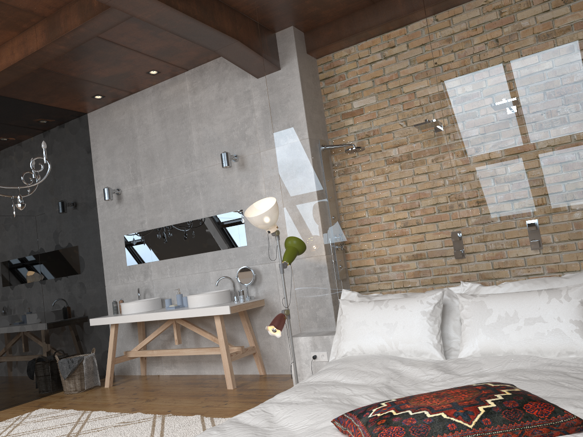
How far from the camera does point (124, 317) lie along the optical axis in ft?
17.5

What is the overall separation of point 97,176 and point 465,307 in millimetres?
5065

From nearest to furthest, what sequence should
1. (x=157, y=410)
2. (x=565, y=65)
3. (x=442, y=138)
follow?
1. (x=565, y=65)
2. (x=442, y=138)
3. (x=157, y=410)

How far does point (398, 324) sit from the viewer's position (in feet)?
10.1

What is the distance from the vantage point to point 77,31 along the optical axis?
159 inches

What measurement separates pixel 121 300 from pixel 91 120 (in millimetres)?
2397

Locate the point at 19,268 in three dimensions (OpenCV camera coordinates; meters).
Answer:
(-2.96, 0.55, 5.49)

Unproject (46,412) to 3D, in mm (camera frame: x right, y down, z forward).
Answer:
(-2280, 1808, 4708)

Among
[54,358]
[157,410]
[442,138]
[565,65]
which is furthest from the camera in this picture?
[54,358]

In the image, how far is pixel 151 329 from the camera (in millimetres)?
5943

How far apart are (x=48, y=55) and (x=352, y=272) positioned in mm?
3207

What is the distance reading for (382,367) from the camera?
2820mm

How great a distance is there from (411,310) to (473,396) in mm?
1363

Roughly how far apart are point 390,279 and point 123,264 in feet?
12.2

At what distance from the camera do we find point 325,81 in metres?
4.03

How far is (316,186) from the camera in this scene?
407 cm

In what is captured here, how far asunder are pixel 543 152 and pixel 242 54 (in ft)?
9.02

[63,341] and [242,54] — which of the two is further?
[63,341]

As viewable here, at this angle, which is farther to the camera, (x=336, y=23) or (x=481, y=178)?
(x=336, y=23)

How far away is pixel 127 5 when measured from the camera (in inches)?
144

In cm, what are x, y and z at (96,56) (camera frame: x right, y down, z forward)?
(-194, -161, 502)

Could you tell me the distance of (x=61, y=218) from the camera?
602 cm
